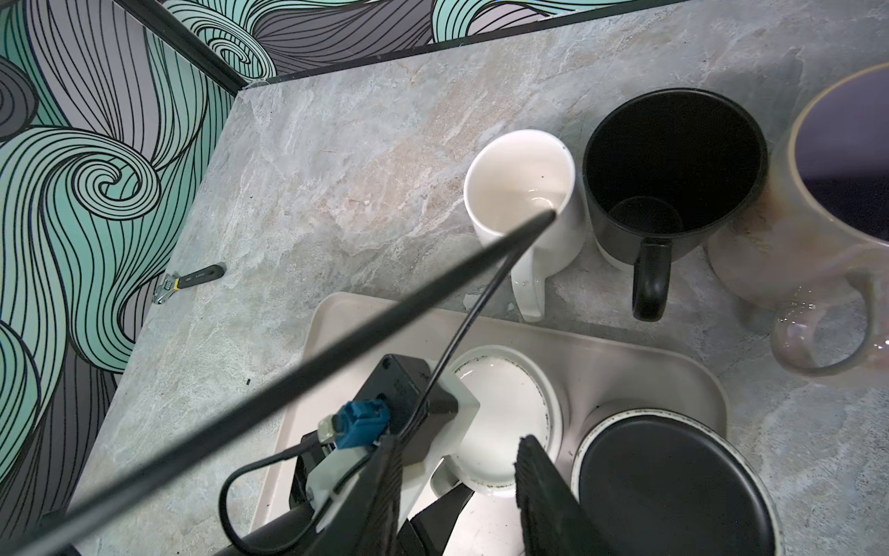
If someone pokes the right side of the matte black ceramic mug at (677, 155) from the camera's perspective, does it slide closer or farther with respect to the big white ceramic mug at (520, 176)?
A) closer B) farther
A
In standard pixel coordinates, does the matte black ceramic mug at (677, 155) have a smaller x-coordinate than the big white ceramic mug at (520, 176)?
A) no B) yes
A
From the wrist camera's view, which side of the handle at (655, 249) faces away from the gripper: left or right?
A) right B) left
A
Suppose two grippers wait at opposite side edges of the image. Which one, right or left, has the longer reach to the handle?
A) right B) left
B
